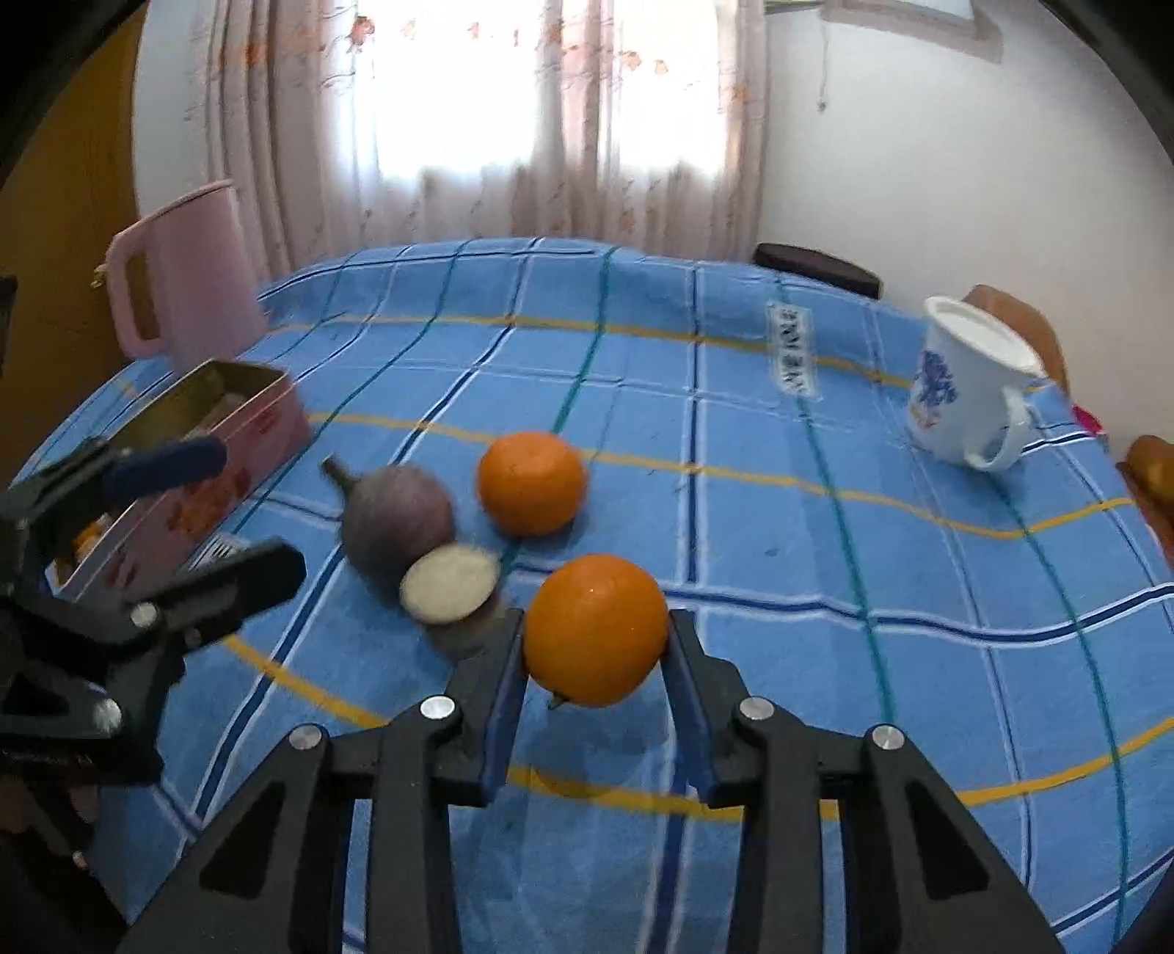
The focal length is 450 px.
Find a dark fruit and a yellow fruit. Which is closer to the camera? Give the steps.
Dark fruit: pixel (397, 514), depth ~ 14.7 cm
Yellow fruit: pixel (596, 621), depth ~ 10.0 cm
Comparison: 10.0 < 14.7
Closer to the camera: yellow fruit
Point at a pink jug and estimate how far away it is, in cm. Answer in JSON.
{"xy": [230, 323], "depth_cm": 35.6}
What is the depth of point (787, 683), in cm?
13.8
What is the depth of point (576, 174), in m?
1.177
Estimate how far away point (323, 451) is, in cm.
23.7
